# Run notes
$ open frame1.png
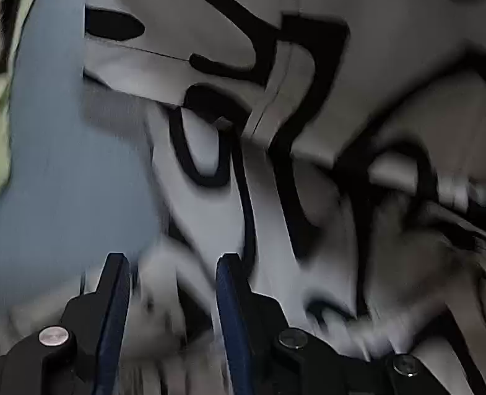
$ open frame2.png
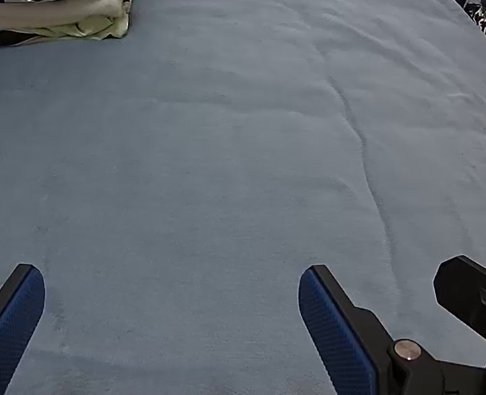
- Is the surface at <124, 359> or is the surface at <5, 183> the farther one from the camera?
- the surface at <5, 183>
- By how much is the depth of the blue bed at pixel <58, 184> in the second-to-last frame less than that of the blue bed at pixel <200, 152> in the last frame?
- 18.2 cm
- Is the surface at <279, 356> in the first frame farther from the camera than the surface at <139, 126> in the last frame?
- no
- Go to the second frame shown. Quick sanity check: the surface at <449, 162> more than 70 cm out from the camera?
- no
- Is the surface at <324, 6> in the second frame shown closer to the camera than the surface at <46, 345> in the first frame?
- no
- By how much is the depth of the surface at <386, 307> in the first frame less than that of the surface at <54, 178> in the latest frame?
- 11.2 cm
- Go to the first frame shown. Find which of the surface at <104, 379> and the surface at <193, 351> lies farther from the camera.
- the surface at <193, 351>
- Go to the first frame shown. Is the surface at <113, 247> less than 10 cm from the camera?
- no
